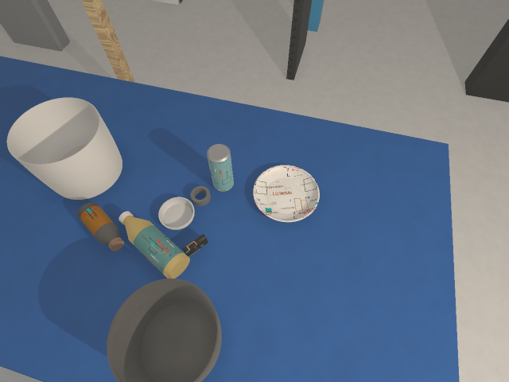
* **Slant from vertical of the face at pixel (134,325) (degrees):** 5
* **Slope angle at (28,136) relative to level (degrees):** 89
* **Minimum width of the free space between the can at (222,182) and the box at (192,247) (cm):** 13.2
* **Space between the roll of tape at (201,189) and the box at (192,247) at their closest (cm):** 9.0
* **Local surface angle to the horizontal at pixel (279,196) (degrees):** 0
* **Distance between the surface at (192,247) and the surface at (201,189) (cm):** 16.1
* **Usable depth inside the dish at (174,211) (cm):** 1.9
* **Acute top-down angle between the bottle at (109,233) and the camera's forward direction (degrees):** 45
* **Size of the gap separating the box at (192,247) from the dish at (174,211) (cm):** 4.8
